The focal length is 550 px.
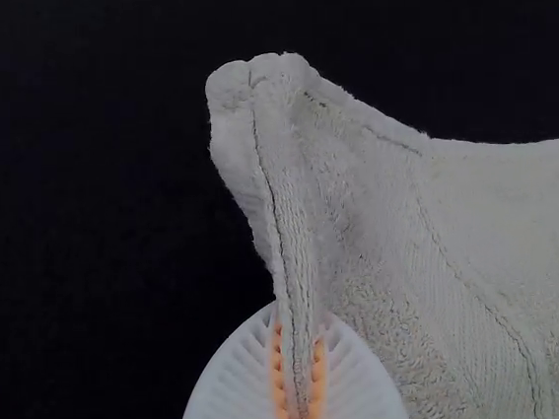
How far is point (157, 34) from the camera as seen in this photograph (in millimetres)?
246

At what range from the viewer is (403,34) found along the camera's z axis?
0.252 meters

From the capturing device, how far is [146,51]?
239mm

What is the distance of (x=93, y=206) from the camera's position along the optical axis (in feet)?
0.649

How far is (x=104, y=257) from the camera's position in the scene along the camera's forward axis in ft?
0.617

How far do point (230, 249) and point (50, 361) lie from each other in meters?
0.078

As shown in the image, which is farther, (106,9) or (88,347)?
(106,9)

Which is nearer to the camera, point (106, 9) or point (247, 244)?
point (247, 244)

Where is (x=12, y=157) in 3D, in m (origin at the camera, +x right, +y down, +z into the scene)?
(-0.117, -0.023, 0.208)

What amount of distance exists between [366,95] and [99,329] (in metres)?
0.145

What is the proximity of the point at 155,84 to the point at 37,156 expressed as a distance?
6.1 cm

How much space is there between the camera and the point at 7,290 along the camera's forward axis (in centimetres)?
17.8

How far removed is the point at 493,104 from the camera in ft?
0.760

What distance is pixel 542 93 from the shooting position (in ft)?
0.781

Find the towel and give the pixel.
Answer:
(475, 243)

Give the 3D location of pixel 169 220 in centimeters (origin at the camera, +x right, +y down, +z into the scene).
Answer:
(-4.0, 0.4, 19.6)

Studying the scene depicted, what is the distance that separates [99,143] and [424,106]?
140 mm

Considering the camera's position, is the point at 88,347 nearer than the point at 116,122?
Yes
